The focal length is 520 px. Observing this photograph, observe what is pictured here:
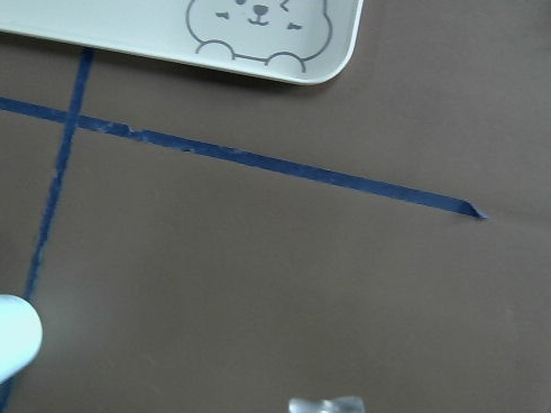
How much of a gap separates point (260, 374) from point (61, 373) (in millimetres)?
155

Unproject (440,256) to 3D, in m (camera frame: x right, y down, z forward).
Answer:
(0.118, 0.036, 0.369)

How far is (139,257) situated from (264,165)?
0.118 metres

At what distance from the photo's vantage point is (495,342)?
0.362 meters

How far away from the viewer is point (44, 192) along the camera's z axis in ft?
1.345

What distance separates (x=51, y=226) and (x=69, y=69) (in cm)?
12.5

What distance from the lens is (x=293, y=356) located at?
1.246 ft

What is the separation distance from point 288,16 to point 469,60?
0.450 ft

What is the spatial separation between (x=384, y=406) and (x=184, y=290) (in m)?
0.167

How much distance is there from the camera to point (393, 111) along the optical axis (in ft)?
1.240

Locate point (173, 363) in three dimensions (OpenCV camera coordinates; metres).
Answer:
(-0.076, 0.117, 0.391)

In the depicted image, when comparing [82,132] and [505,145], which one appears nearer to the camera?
[505,145]

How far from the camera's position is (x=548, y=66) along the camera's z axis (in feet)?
1.199

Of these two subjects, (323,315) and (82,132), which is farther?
(82,132)

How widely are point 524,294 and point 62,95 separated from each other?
14.84 inches

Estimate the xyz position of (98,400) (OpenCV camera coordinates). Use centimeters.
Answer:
(-13.4, 14.6, 39.7)

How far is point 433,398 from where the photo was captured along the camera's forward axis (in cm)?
36.6

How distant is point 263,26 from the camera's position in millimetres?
392

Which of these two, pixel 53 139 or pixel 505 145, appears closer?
pixel 505 145

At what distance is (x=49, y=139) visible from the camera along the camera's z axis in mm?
411

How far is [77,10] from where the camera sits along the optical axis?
1.349 ft
